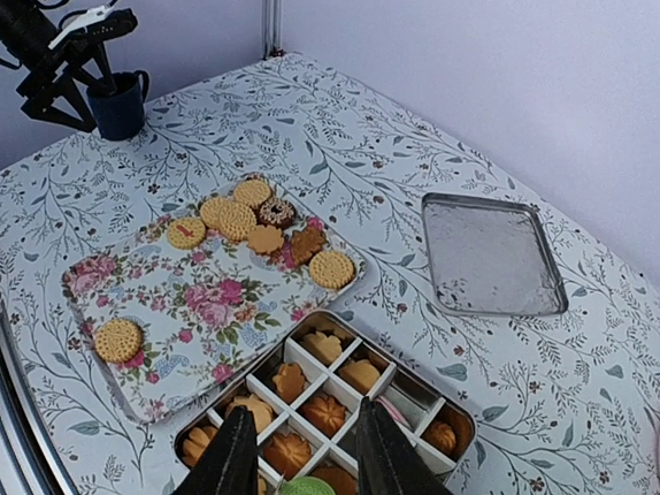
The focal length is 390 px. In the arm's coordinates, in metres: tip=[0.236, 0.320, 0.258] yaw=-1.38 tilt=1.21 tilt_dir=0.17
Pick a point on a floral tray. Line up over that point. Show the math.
Floral tray: pixel (212, 304)
Where the gripper would land: (293, 484)
Gap right in the picture ≈ -0.083 m
Gap up in the picture ≈ 0.182 m
Picture right, in the arm's axes = (cos(yaw), sin(yaw)) = (cos(-1.38), sin(-1.38)) = (0.190, -0.982)
Picture up, in the arm's axes = (-sin(yaw), cos(yaw)) = (0.982, 0.190)
Move = gap right × picture right + gap up × picture up = -0.083 × (0.190, -0.982) + 0.182 × (0.982, 0.190) = (0.163, 0.116) m
New position = tip + move = (0.236, 0.320) + (0.163, 0.116) = (0.399, 0.436) m
Distance to move = √(0.163² + 0.116²) = 0.200 m
Lined up already (within 0.02 m)? 0.200 ≥ 0.02, so no
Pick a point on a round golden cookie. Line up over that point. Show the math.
Round golden cookie: pixel (117, 344)
Where the gripper would land: (293, 484)
Gap right in the picture ≈ -0.171 m
Gap up in the picture ≈ 0.124 m
Picture right, in the arm's axes = (cos(yaw), sin(yaw)) = (cos(-1.38), sin(-1.38)) = (0.190, -0.982)
Picture up, in the arm's axes = (-sin(yaw), cos(yaw)) = (0.982, 0.190)
Move = gap right × picture right + gap up × picture up = -0.171 × (0.190, -0.982) + 0.124 × (0.982, 0.190) = (0.089, 0.191) m
New position = tip + move = (0.236, 0.320) + (0.089, 0.191) = (0.325, 0.511) m
Distance to move = √(0.089² + 0.191²) = 0.211 m
Lined up already (within 0.02 m)? 0.211 ≥ 0.02, so no
